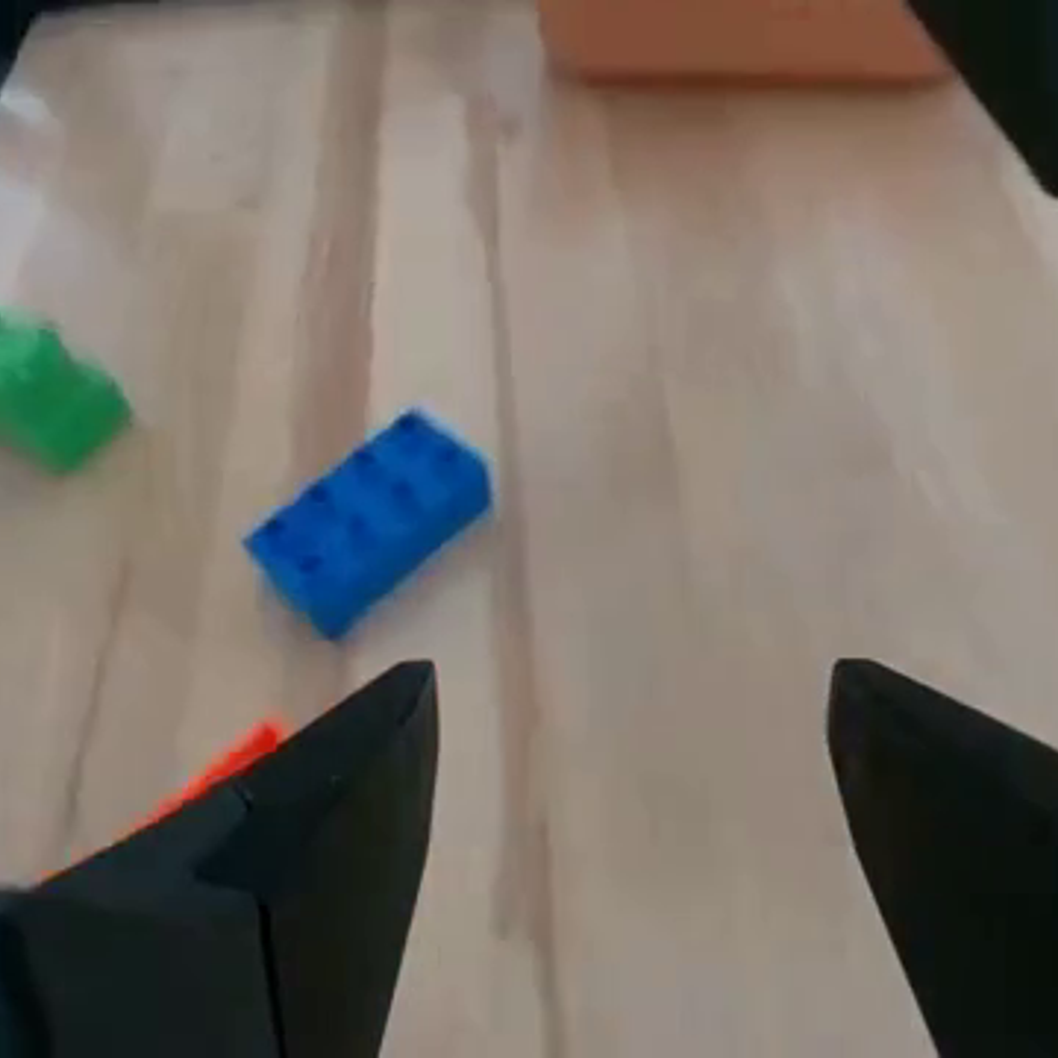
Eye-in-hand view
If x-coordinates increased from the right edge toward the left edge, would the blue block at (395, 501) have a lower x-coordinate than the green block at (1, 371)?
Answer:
yes
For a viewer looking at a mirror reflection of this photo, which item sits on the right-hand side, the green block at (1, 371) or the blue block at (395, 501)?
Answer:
the green block
